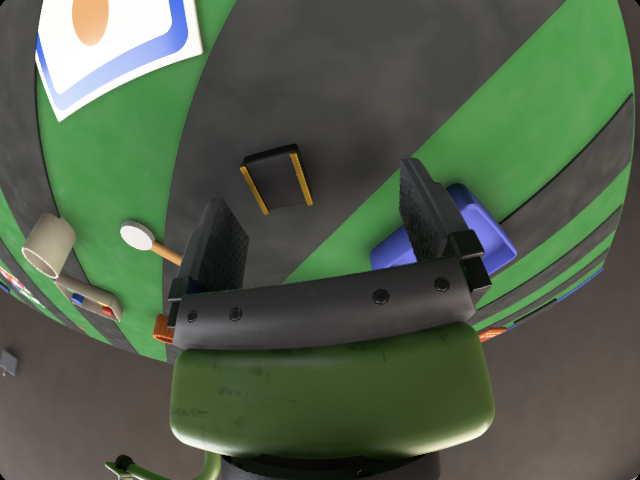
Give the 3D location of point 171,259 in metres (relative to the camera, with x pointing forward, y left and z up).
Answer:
(0.203, 0.146, -0.019)

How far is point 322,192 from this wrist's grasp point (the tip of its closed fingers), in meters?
0.031

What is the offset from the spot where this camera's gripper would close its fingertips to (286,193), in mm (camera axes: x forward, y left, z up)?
(16, 18, 8)

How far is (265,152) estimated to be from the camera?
0.423 ft

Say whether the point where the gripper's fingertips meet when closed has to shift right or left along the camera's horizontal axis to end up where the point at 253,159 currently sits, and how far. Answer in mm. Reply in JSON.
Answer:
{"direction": "left", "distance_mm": 35}

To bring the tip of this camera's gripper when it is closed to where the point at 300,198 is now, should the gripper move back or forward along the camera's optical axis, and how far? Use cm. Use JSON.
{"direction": "forward", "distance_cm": 2.0}

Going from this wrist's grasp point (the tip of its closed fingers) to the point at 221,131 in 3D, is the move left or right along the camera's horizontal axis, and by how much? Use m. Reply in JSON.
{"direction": "left", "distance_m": 0.053}

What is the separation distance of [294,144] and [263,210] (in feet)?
0.158

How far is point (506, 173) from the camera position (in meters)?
0.149

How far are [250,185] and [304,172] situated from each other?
0.033m

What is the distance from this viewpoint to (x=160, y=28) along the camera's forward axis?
6.5 centimetres

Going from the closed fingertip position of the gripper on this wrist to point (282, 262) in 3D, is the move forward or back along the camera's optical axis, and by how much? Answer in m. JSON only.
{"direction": "forward", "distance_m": 0.092}

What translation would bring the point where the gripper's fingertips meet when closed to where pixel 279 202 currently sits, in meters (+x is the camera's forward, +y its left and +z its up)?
(0.022, 0.023, 0.004)

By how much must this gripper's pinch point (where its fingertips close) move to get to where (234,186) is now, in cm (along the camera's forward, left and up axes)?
(2.0, 5.4, 1.5)

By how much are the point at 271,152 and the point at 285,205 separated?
0.125ft

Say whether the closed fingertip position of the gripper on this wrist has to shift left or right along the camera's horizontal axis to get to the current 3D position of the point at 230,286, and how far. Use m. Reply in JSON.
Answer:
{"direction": "left", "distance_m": 0.043}

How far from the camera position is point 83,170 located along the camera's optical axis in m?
0.119

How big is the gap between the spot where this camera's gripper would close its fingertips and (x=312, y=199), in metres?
0.024

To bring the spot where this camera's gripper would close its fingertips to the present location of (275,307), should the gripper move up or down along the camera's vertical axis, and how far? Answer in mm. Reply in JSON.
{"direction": "down", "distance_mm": 40}

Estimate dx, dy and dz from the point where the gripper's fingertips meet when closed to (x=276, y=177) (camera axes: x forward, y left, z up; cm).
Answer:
(0.6, 2.3, 1.6)
